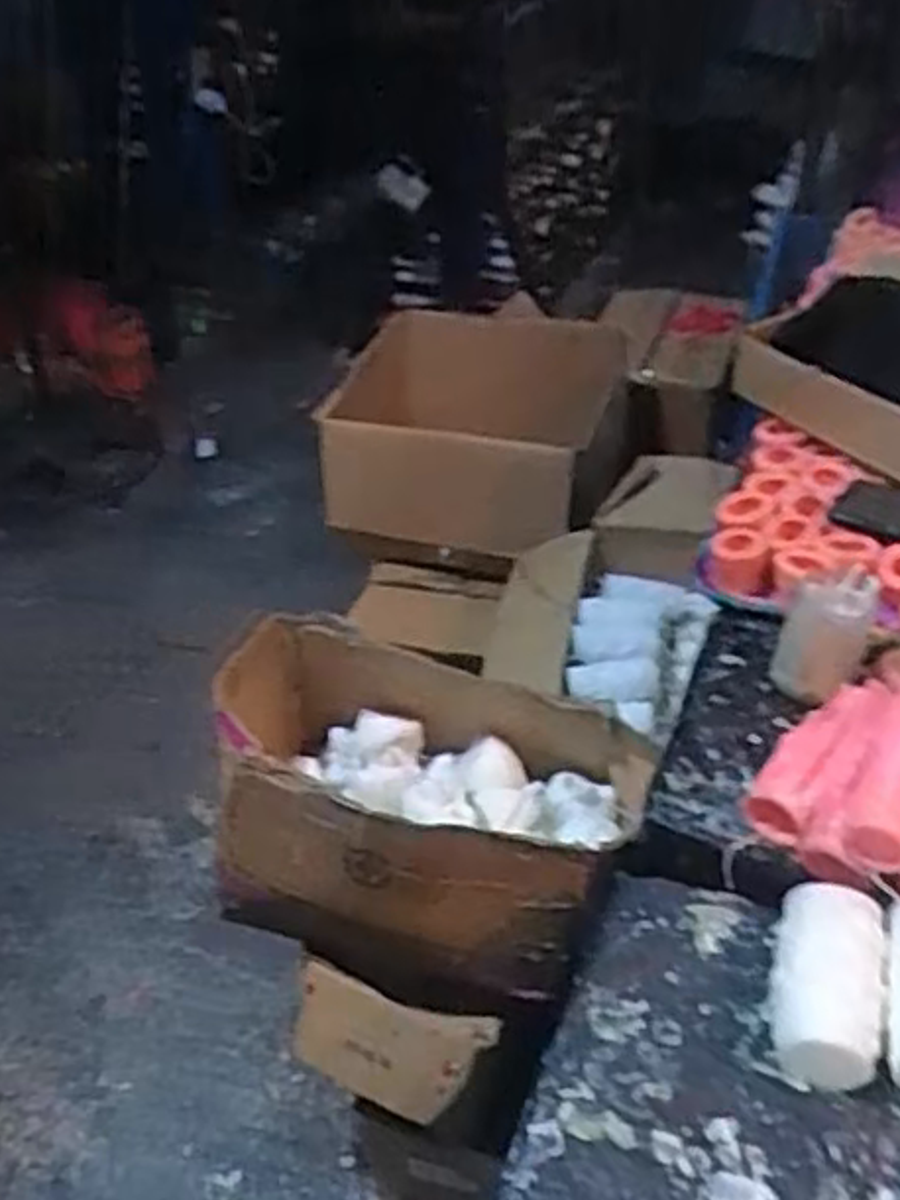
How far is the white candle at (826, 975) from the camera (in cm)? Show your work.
Edge pixels: (835, 884), (820, 1092)
Physical size ~ 13.5 cm
Size in pixels = sqrt((835 - 820)**2 + (1092 - 884)**2) = 209 px
Focal length ~ 1120 px
Distance from the camera = focal length * physical size / size in pixels = 1120 * 13.5 / 209 = 72.3 cm
